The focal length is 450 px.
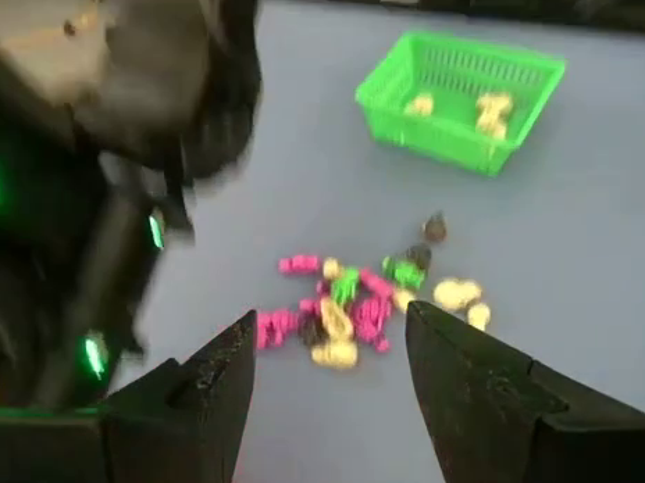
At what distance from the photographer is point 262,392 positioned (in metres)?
0.338

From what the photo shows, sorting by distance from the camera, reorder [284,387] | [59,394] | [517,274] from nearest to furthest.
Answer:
[59,394], [284,387], [517,274]

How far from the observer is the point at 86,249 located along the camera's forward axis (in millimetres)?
162

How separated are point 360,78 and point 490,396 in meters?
0.501

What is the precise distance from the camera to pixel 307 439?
31.6cm

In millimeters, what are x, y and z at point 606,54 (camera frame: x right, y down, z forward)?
(293, -194, 495)

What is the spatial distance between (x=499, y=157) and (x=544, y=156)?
0.217 ft

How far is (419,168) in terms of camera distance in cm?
44.2

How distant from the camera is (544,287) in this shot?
36.1 cm

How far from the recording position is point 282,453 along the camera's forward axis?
31.3cm

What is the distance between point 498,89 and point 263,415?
375 millimetres

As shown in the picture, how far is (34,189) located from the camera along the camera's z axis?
0.440 feet

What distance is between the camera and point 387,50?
54.6 cm

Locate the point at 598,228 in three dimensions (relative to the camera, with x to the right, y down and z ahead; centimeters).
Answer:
(22.2, -1.1, 38.5)

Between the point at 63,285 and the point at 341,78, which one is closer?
the point at 63,285

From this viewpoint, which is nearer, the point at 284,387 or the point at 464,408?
the point at 464,408

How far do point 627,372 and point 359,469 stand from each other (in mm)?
193

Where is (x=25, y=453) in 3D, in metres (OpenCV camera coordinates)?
(-0.024, 0.017, 0.034)

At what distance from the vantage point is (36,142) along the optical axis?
133 millimetres

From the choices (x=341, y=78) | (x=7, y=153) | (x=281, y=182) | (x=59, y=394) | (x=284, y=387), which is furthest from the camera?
(x=341, y=78)

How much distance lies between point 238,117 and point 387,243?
0.230 meters

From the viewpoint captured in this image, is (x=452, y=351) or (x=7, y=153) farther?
(x=7, y=153)

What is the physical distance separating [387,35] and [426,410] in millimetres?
553
